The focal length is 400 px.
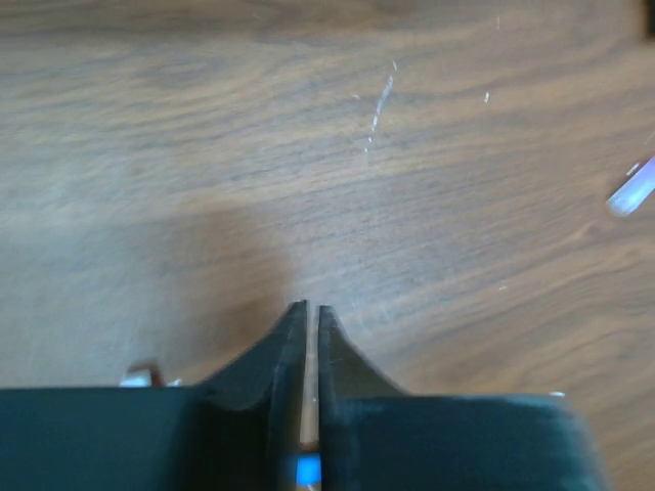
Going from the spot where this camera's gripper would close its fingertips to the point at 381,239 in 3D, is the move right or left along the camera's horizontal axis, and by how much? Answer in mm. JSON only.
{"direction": "right", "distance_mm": 31}

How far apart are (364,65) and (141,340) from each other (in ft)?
0.53

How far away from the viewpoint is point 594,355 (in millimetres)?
238

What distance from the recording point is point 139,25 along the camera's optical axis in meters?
0.16

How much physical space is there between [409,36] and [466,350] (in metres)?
0.16

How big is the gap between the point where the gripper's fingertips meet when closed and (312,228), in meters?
0.05

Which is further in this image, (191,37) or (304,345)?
(191,37)

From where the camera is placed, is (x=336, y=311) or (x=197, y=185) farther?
(x=336, y=311)

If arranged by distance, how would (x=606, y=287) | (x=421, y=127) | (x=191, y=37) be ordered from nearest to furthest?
(x=191, y=37) < (x=421, y=127) < (x=606, y=287)

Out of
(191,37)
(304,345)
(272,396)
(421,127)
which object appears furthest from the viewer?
(421,127)

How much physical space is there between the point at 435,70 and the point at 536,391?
0.613 feet

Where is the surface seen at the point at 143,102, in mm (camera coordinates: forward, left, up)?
(165, 79, 61)

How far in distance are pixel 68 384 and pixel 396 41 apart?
0.699 feet

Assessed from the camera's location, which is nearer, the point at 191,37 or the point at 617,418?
the point at 191,37

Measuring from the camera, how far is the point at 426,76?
0.20 meters

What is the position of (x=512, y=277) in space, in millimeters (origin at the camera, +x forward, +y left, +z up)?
(218, -98, -16)

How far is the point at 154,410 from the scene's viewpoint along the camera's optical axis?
3.3 centimetres

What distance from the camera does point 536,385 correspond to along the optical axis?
0.751 feet

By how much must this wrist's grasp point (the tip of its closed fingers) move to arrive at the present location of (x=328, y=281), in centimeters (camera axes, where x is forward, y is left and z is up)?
(4.4, -0.5, 0.9)

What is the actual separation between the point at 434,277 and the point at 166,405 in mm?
184

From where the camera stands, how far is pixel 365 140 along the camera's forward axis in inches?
7.48

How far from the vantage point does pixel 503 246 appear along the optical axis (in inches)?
8.44

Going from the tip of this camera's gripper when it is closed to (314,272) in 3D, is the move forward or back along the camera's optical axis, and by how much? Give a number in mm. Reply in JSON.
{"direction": "forward", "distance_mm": 42}

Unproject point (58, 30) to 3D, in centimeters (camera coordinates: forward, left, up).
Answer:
(15.5, 10.8, 8.6)

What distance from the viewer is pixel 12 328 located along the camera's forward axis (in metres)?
0.16

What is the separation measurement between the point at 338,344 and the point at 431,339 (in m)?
0.12

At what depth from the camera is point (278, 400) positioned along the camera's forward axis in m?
0.07
